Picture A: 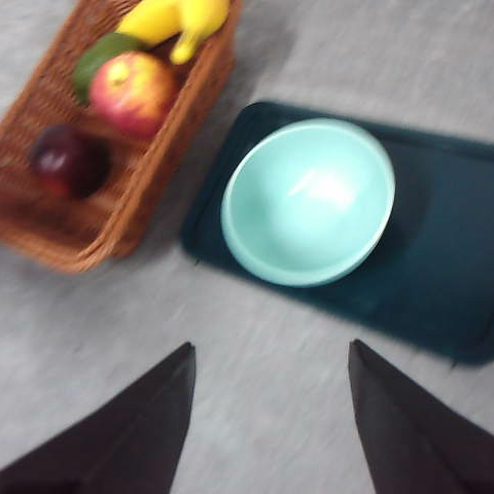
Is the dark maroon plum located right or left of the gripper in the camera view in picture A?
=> left
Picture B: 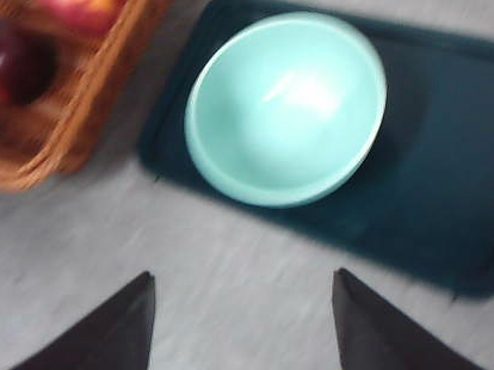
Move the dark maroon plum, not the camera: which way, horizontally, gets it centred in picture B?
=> right
